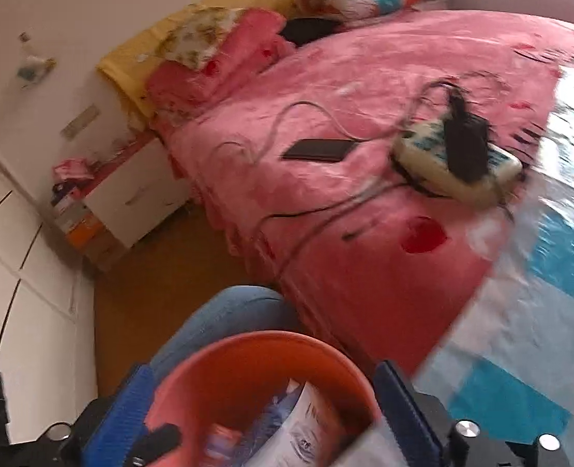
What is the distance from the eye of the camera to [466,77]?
563mm

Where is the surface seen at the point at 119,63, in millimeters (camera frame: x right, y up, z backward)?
(-924, 1015, -1459)

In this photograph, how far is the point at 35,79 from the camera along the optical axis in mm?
1244

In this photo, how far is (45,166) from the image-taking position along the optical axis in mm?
1516

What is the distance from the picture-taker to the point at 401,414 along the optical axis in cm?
8.0

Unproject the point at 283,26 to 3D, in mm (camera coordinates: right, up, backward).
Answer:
(0, 1163, -1508)

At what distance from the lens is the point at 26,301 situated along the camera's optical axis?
3.199 feet

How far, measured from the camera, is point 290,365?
268 mm

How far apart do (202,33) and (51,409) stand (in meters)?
1.62

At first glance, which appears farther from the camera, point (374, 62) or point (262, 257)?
point (374, 62)

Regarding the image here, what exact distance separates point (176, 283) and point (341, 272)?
1.09m

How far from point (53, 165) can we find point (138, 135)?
0.57 meters

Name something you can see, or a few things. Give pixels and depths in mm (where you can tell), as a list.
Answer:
- carton (276, 461)
- bin (245, 339): 270 mm

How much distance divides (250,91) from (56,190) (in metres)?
1.17

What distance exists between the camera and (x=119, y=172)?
4.698 feet

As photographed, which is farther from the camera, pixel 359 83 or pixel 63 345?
pixel 63 345

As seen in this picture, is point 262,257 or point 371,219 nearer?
point 371,219

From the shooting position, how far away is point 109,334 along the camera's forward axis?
1240 mm
